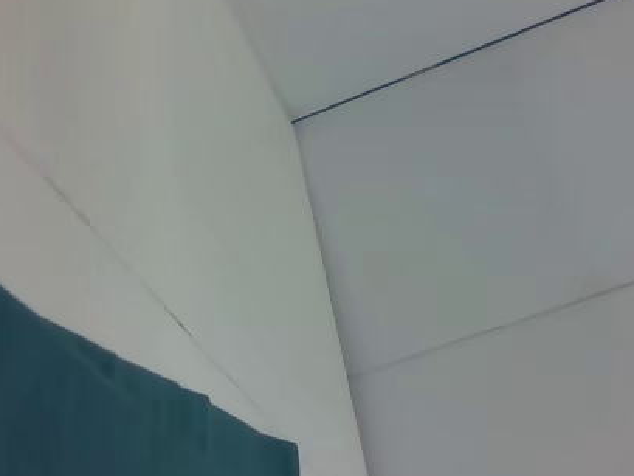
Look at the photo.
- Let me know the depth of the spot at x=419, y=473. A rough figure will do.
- 97 centimeters or so.
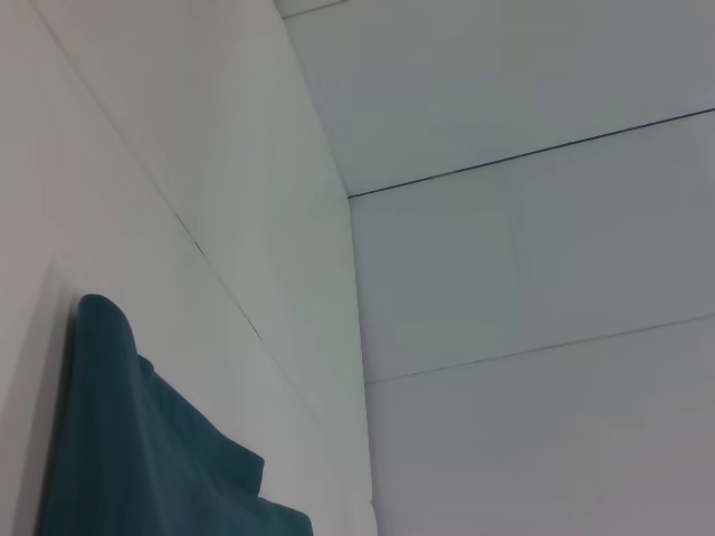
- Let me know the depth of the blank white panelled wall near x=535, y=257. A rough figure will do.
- 110 centimeters or so.
